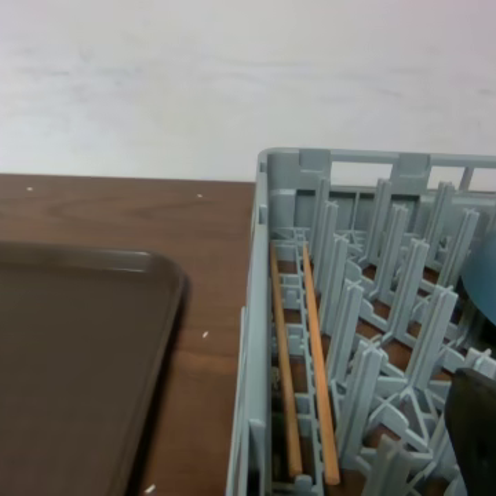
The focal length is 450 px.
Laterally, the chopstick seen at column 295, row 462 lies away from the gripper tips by 4.0 centimeters to the right.
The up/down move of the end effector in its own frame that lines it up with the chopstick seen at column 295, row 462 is 13.3 centimeters down.
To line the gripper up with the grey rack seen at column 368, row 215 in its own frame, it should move 15.1 centimeters to the right and 9.1 centimeters down.
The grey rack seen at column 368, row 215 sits 46.0 centimeters from the camera.
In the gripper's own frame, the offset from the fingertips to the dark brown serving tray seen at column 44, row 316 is 14.6 centimeters to the left, 13.5 centimeters down and 23.9 centimeters forward.
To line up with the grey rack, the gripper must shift right.
